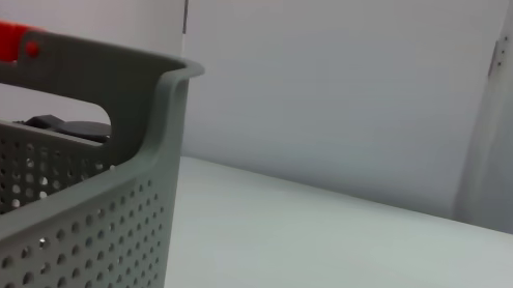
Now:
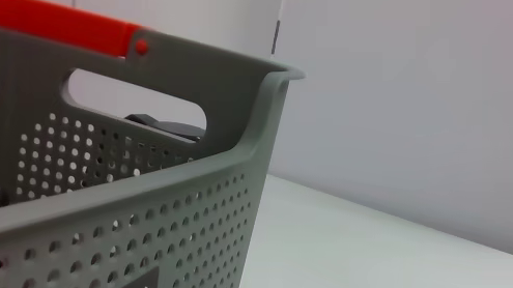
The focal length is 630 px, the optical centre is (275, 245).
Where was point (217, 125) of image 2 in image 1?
[120, 128]
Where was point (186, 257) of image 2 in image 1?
[95, 277]
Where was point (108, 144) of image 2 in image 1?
[9, 154]
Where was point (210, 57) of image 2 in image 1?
[106, 56]
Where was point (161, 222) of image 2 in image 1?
[59, 249]
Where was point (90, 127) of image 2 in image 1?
out of view
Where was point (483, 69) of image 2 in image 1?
[395, 36]
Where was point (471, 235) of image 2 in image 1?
[399, 201]
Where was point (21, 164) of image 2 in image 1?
out of view
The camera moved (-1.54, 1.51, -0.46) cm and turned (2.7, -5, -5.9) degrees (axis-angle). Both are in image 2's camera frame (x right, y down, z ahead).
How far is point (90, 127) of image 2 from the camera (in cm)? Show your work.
Same point in image 1: out of view, so can't triangulate
Estimated depth ≈ 45.4 cm
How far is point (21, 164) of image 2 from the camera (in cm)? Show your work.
Same point in image 1: out of view, so can't triangulate
Estimated depth ≈ 47.0 cm
